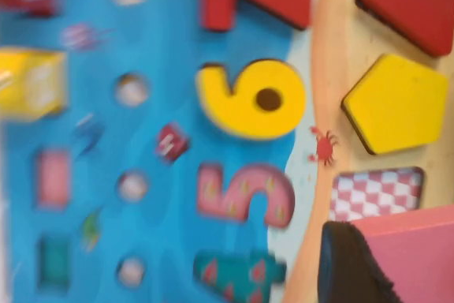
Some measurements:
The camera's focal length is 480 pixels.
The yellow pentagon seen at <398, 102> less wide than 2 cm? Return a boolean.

false

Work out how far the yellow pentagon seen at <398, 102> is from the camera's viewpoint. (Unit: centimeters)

The yellow pentagon seen at <398, 102> sits about 17.0 cm away.

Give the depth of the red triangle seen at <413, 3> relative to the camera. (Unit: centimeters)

Maybe 16.1 cm.

